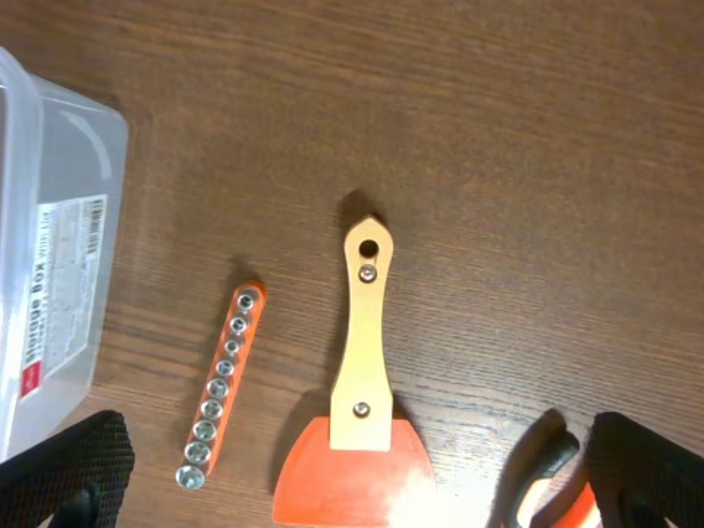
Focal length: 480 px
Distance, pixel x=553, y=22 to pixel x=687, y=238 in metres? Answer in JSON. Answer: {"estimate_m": 0.14}
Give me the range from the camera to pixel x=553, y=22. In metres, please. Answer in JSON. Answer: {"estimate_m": 0.24}
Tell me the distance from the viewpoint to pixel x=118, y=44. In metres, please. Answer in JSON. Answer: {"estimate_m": 0.24}
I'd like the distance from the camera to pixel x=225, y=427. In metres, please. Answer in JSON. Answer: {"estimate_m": 0.27}
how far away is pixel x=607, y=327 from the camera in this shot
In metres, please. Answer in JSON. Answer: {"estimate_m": 0.27}
